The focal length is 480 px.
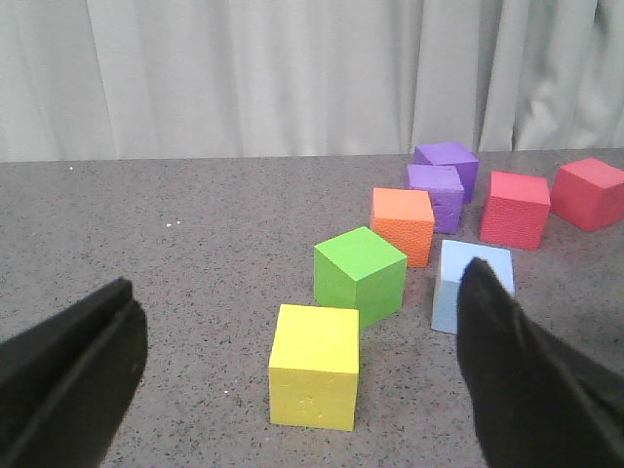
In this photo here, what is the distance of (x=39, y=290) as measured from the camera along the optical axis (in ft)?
1.55

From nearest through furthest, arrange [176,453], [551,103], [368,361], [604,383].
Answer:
[604,383] → [176,453] → [368,361] → [551,103]

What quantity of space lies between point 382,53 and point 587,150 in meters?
0.38

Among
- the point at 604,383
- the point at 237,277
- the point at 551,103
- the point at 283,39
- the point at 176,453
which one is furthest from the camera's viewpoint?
the point at 551,103

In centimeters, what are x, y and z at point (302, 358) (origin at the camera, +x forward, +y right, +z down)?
(32.4, -0.7, 9.9)

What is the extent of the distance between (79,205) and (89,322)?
0.59m

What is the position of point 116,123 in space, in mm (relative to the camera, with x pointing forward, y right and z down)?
(692, -282, -128)

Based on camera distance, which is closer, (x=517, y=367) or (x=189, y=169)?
(x=517, y=367)

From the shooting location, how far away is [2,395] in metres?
0.06

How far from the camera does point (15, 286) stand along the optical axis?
0.47 m

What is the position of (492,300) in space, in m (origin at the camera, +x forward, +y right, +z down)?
(0.091, 0.034, 0.017)

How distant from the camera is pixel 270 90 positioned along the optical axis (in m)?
0.69

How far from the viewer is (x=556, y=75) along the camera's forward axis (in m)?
0.70

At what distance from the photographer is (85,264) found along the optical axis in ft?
1.66

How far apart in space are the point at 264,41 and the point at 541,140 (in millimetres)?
454

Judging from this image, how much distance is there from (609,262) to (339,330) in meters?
0.35

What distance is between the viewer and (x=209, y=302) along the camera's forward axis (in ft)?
1.50

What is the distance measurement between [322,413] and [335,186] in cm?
36.6

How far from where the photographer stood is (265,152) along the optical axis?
0.74 meters

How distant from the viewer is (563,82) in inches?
27.80

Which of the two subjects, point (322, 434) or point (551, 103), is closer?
point (322, 434)

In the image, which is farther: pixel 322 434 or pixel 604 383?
pixel 322 434
